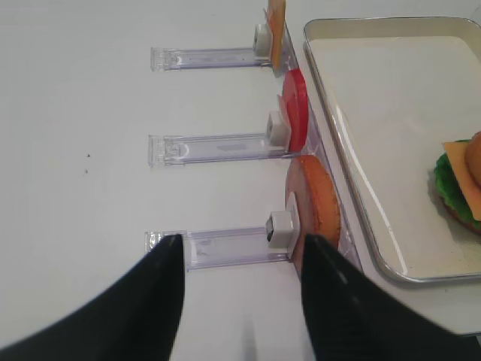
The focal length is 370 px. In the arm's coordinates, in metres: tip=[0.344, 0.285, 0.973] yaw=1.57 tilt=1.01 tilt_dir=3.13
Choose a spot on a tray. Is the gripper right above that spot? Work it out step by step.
Tray: pixel (398, 79)
Where the gripper would land: (240, 359)
Gap right in the image ≈ 0.204 m
Gap up in the image ≈ 0.311 m
Image right, in the arm's axes = (cos(yaw), sin(yaw)) = (cos(1.57), sin(1.57)) = (0.001, 1.000)
Image up, in the arm's axes = (-sin(yaw), cos(yaw)) = (-1.000, 0.001)
Move = gap right * image right + gap up * image up = 0.204 * (0.001, 1.000) + 0.311 * (-1.000, 0.001) = (-0.311, 0.204) m
Target = tip + move = (0.344, 0.285) + (-0.311, 0.204) = (0.033, 0.489) m
Distance to move = sqrt((-0.311)^2 + 0.204^2) = 0.372 m
Lined up (within 0.02 m)? 0.372 >= 0.02, so no
